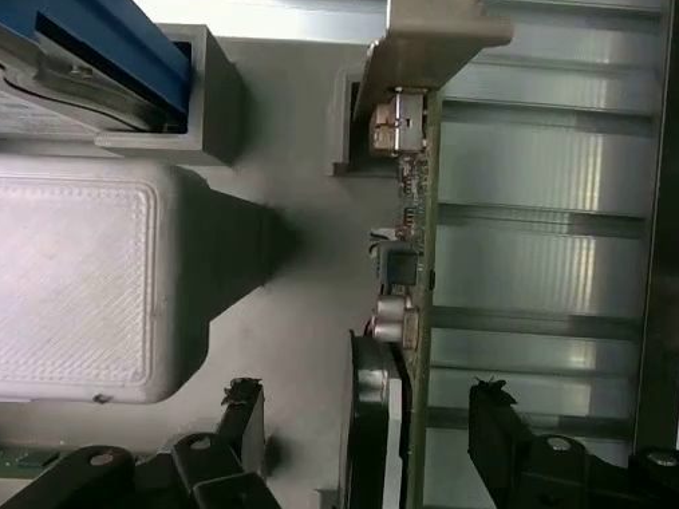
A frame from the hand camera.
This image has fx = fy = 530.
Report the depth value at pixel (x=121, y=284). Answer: 5.8 centimeters.
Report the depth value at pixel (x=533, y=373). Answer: 20.6 centimeters.
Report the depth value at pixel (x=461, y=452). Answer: 20.8 centimeters.
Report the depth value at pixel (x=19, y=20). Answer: 7.7 centimeters.
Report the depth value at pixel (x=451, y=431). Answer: 20.8 centimeters.
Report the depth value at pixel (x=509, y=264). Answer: 20.3 centimeters.
